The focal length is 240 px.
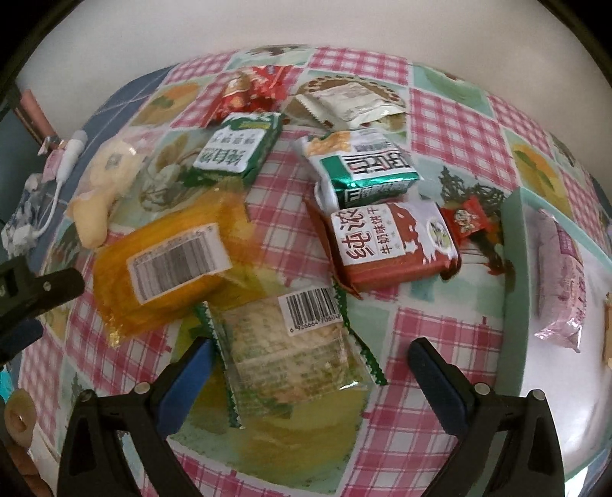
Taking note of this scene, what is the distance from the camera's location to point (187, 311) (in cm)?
11.6

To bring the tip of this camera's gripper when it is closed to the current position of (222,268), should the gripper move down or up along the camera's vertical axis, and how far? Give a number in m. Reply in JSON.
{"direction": "up", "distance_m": 0.037}

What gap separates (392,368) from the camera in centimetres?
10.9

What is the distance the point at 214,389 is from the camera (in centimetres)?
10.8

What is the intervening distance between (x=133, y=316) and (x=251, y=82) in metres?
0.192

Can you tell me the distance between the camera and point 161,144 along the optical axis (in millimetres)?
179

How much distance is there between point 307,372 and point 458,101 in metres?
0.315

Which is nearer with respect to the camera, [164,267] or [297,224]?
[164,267]

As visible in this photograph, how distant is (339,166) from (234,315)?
95 millimetres

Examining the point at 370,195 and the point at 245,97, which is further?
the point at 245,97

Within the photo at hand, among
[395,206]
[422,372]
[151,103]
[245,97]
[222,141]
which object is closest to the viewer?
[422,372]

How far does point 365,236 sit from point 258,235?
0.211 ft

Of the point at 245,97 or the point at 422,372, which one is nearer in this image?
the point at 422,372

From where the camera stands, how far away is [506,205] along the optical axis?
0.417 feet

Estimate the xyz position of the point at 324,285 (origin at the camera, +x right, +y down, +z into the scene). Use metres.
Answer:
(0.008, 0.009, 0.125)

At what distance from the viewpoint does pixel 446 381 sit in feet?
0.226

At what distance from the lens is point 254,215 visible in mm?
142

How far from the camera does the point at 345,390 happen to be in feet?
0.349

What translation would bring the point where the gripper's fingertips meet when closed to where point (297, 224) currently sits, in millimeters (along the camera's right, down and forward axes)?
(-8, -63, 10)

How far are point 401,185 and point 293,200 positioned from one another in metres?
0.068

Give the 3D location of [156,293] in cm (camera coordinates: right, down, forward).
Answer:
(-7.2, 1.1, 9.3)

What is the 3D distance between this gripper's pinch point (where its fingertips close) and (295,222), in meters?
0.066

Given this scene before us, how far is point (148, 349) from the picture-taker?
11.5 cm

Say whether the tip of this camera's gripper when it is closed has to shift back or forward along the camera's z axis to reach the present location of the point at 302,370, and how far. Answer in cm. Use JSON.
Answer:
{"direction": "back", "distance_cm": 2.7}

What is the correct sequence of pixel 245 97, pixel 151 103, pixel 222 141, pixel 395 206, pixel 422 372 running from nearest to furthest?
pixel 422 372 < pixel 395 206 < pixel 222 141 < pixel 245 97 < pixel 151 103

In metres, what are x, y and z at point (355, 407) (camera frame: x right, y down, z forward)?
(0.023, 0.070, 0.103)

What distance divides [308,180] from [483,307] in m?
0.141
